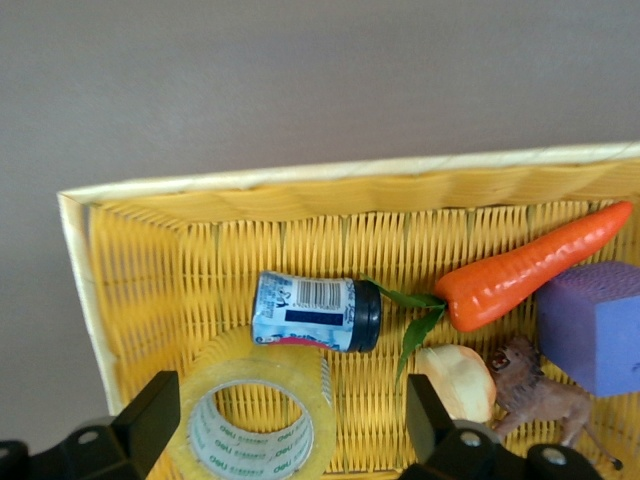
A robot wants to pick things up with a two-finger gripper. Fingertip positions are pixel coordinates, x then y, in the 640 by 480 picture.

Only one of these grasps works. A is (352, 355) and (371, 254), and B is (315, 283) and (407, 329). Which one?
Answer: A

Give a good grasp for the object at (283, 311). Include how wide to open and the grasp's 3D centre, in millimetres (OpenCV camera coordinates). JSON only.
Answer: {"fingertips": [[252, 277], [383, 300]], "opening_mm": 90, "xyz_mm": [-3, 32, 261]}

